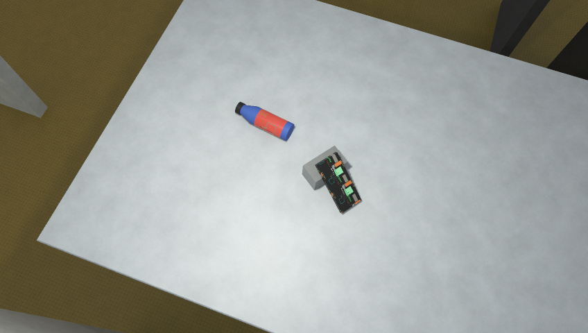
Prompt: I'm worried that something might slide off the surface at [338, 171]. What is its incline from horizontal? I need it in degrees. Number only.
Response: 34

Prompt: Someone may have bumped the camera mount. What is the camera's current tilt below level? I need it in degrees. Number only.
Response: 66

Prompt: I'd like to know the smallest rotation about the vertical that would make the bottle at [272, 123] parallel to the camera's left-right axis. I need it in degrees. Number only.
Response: 28

